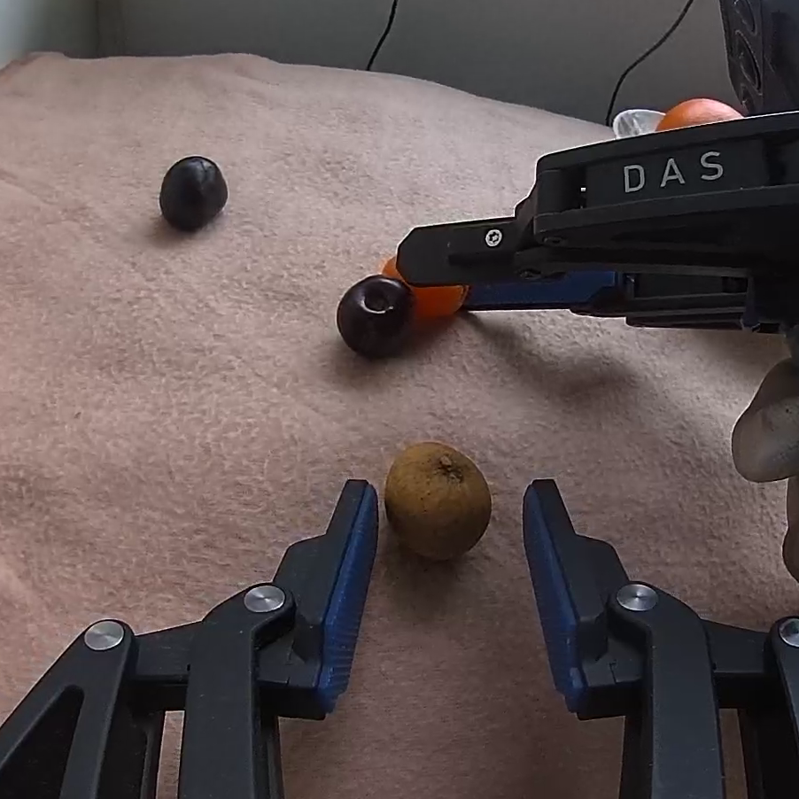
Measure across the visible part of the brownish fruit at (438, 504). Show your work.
Actual size ≈ 2.8 cm
Edges: (438, 442), (438, 561)
Apparent size = 561 - 442 = 119 px
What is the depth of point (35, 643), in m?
0.082
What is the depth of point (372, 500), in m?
0.113
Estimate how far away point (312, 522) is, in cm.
12.5
